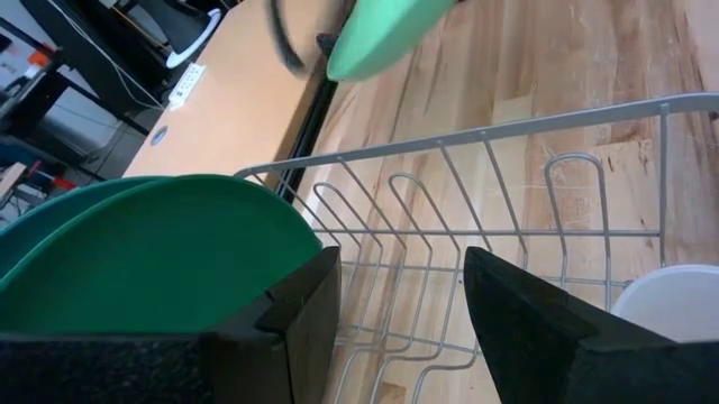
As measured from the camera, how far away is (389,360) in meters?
0.313

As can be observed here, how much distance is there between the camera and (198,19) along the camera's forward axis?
6.012ft

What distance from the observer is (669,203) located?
10.09 inches

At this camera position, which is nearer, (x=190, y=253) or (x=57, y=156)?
(x=190, y=253)

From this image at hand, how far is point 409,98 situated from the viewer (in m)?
0.486

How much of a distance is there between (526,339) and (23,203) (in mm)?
3551

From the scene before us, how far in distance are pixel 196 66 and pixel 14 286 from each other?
125.2 centimetres

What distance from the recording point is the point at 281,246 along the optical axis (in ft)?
0.975

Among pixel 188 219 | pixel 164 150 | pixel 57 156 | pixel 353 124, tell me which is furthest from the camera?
pixel 57 156

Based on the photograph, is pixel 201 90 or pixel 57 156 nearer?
pixel 201 90

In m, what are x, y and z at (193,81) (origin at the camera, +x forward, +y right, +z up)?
(1.166, -0.545, 0.402)

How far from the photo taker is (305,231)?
30.7 centimetres

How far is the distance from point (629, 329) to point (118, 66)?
3938 millimetres

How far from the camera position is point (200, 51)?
1788 millimetres

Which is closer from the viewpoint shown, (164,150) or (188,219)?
(188,219)

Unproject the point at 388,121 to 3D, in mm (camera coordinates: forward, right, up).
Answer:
(487, 34, 112)

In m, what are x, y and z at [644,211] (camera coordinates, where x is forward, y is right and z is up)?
(0.263, 0.206, -0.004)

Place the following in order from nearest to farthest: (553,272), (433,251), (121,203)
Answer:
(121,203) < (553,272) < (433,251)

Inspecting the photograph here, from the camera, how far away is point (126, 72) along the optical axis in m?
3.156

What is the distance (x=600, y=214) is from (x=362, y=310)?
0.222 meters

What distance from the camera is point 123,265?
0.203 m

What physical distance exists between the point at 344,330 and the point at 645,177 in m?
0.286

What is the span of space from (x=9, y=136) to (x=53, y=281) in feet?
10.366
